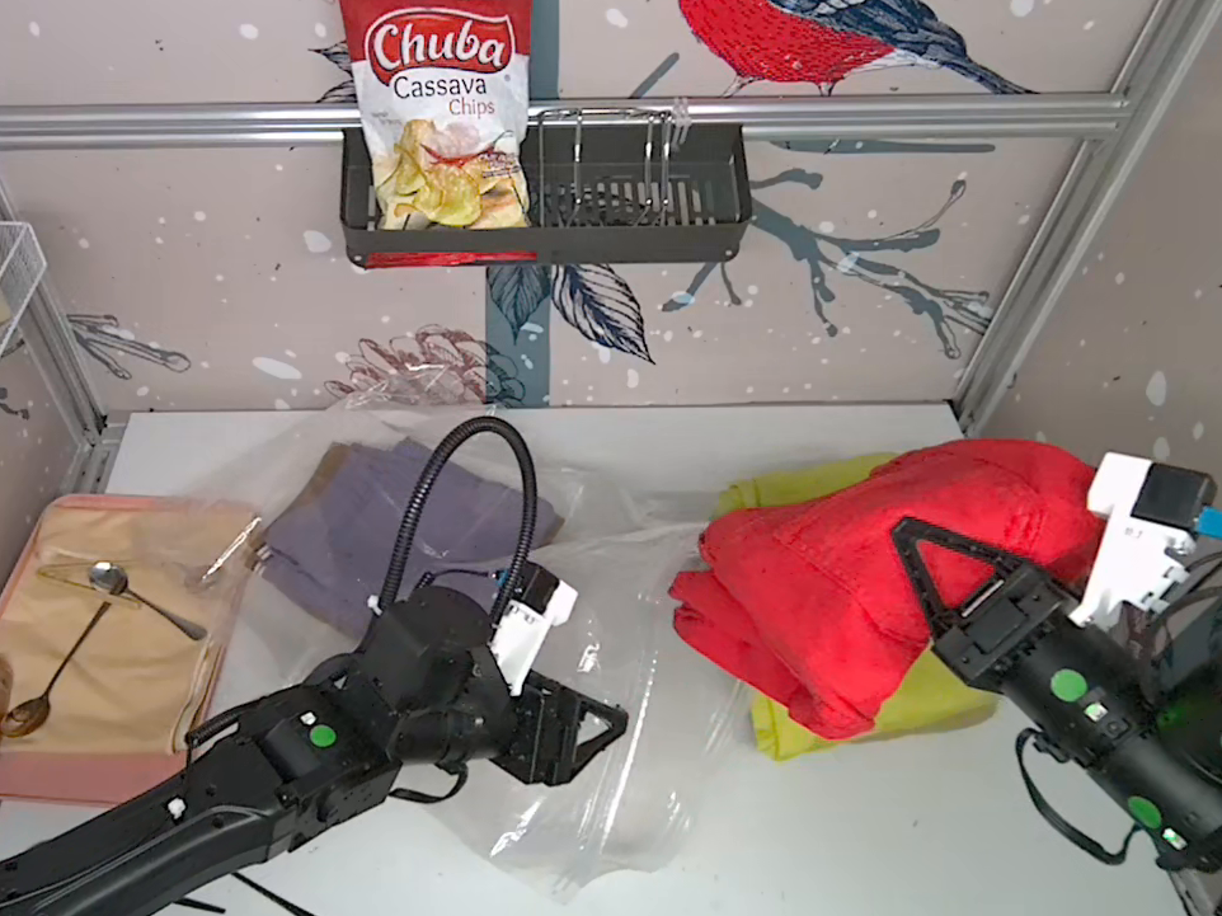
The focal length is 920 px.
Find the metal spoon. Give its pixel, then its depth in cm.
(29, 714), 93.8 cm
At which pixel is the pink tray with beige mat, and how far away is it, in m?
(107, 623), 1.027 m
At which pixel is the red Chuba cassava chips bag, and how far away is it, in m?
(442, 64), 0.839 m
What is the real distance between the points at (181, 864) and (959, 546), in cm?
45.5
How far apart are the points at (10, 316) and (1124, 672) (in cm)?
92.3
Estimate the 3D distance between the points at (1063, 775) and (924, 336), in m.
0.877
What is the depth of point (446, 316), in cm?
119.8
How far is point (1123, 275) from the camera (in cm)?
98.4
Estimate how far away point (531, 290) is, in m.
1.163
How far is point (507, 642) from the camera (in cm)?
66.2
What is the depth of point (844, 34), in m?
0.919
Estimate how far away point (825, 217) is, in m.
1.093
